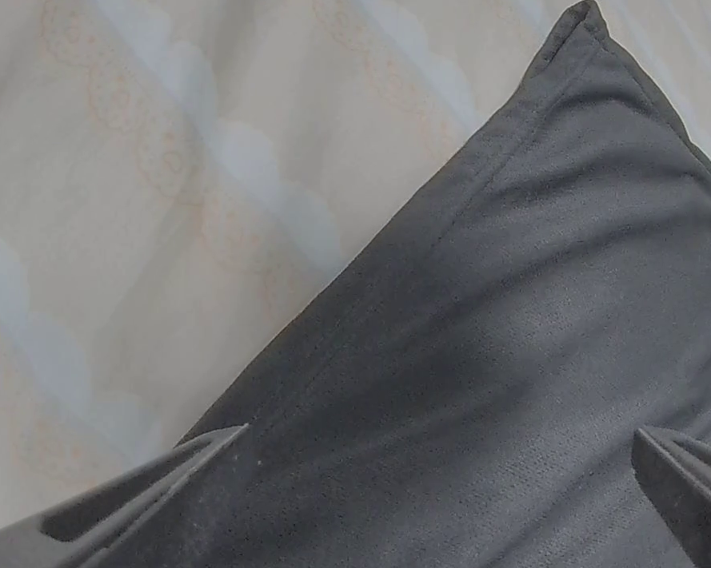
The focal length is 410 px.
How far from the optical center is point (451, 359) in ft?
0.45

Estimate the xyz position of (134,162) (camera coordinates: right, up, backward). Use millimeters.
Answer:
(-63, 32, -110)

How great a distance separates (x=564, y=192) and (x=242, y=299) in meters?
0.13

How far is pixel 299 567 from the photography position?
0.11 meters

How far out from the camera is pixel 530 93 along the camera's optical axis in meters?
0.15

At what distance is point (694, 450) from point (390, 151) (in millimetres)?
119

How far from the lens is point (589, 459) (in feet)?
0.50

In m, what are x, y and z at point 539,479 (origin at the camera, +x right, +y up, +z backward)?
(0.068, -0.078, -0.144)

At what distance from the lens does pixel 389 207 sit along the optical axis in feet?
0.43

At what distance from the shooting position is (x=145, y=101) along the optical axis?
0.361ft

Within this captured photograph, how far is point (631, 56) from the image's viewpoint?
0.17 metres

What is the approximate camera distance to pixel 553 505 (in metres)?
0.14

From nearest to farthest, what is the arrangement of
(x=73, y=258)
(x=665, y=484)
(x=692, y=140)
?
(x=665, y=484), (x=73, y=258), (x=692, y=140)

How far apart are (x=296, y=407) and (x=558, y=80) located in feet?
0.55

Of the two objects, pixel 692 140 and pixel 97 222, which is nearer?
pixel 97 222

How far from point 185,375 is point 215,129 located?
69 millimetres

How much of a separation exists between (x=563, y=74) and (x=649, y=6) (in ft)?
0.45

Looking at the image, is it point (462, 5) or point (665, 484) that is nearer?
point (665, 484)

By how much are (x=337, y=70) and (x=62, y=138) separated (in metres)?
0.09

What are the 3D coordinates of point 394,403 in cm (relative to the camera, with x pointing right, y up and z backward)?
(1.1, -3.7, -12.8)

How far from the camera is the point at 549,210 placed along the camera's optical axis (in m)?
0.15

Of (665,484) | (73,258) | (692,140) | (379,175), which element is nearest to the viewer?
(665,484)

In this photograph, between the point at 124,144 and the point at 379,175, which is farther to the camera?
the point at 379,175
